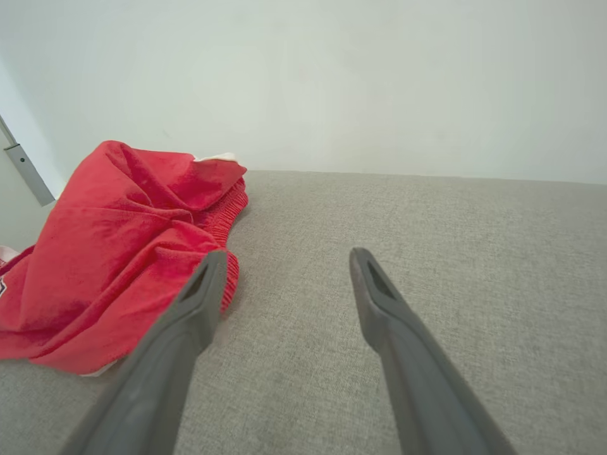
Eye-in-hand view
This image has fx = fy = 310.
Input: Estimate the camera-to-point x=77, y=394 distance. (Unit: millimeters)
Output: 172 mm
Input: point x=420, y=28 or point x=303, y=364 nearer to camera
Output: point x=303, y=364
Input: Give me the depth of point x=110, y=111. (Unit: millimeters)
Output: 765 mm
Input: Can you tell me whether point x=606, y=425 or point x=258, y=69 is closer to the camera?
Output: point x=606, y=425
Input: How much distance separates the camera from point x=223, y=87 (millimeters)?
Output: 601 mm
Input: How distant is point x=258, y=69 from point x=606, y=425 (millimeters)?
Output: 602 mm
